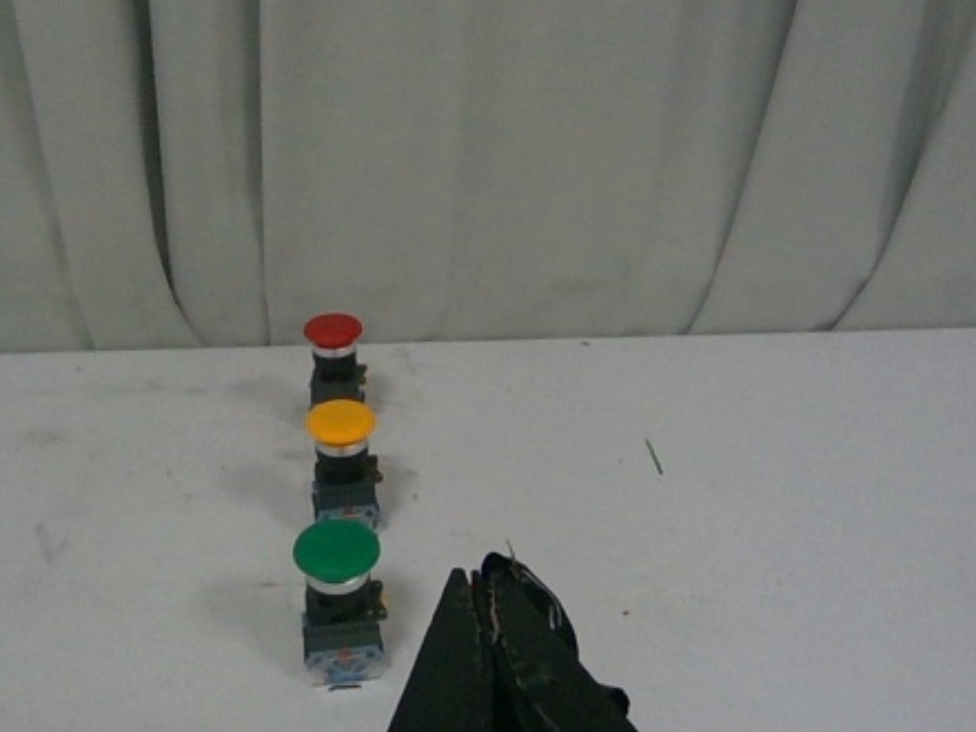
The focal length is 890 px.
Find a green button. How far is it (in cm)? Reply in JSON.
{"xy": [338, 549], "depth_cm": 38.1}
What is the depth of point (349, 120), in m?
0.589
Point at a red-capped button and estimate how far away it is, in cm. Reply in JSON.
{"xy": [329, 331], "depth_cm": 56.9}
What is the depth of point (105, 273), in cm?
65.7
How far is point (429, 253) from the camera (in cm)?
65.3
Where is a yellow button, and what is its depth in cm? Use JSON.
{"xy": [338, 422], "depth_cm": 47.1}
